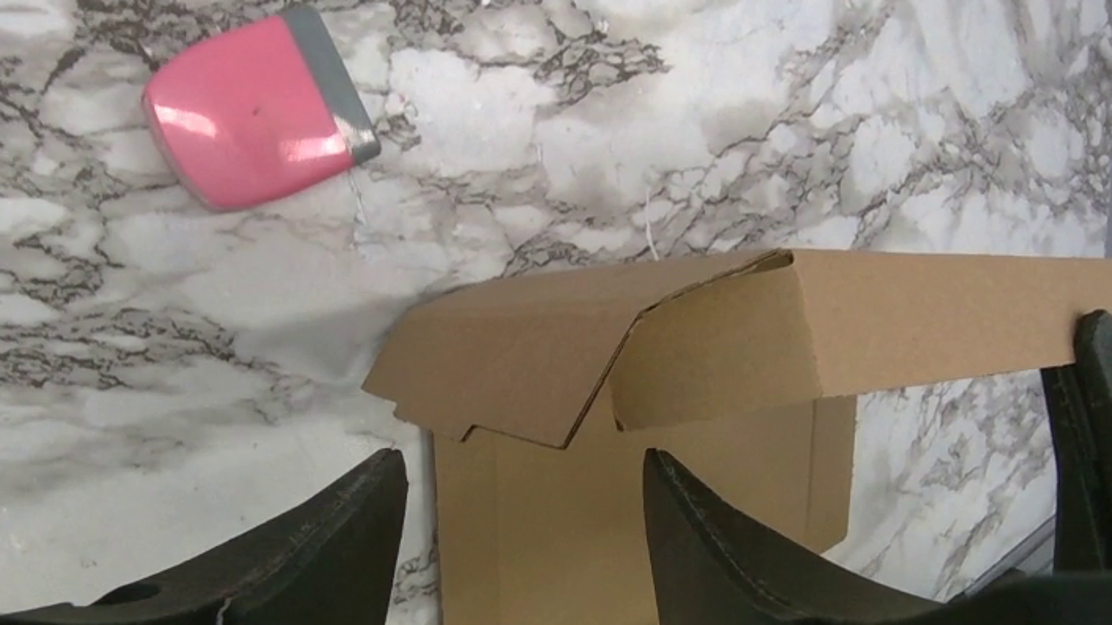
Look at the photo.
In a selfie-style mirrored version of this photo, is the pink eraser on the right side?
yes

To bring the pink eraser to the middle of the view, should the viewport pan left or right?
left

